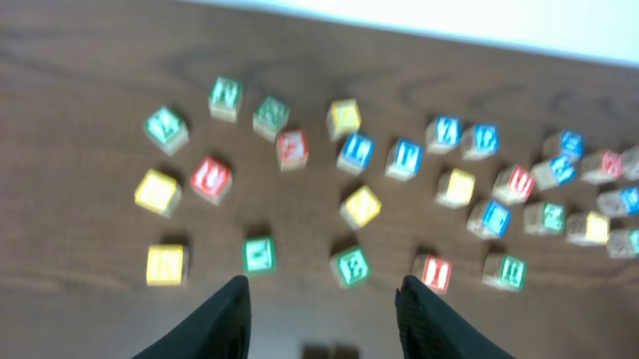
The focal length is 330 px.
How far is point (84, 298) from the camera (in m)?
0.31
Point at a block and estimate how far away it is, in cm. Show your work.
Pixel: (158, 192)
Edge pixels: (140, 184), (177, 202)
Size in the image = √((177 − 140)² + (202 − 184)²) = 41 px
Actual size ≈ 3.9 cm
Distance = focal length × actual size / size in the image = 330 × 3.9 / 41 = 31.4 cm
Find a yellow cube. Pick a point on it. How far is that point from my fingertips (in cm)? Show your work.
Where the fingertips would meet: at (318, 294), depth ≈ 9.5 cm
Yellow cube: at (165, 263), depth ≈ 30.0 cm
Forward = object depth − fingertip depth = 30.0 − 9.5 = 20.5 cm
Right of the fingertips ≈ -14.5 cm
Down from the fingertips ≈ 4.4 cm
Distance = √(forward² + right² + down²) = √(20.5² + (-14.5)² + 4.4²) = 25.5 cm
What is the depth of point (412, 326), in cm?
8.0
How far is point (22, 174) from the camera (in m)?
0.32
